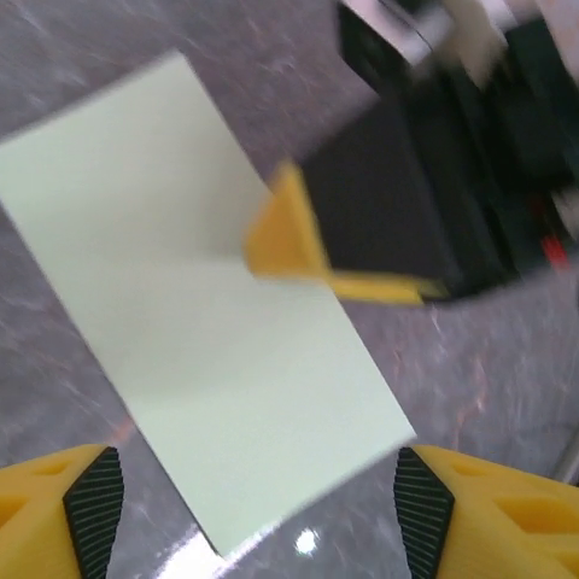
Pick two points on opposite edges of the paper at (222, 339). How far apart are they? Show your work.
Physical size ≈ 21.3 cm
Opposite edges: (79, 106), (318, 495)
Size in pixels = sqrt((318 - 79)^2 + (495 - 106)^2) = 457 px
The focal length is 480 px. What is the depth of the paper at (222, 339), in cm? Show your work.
Distance = focal length * physical size / size in pixels = 480 * 21.3 / 457 = 22.4 cm
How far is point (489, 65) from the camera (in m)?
0.133
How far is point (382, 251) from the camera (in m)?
0.132
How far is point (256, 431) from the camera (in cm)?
21.7
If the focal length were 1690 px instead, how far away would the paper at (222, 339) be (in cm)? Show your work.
Distance = focal length * physical size / size in pixels = 1690 * 21.3 / 457 = 78.8 cm
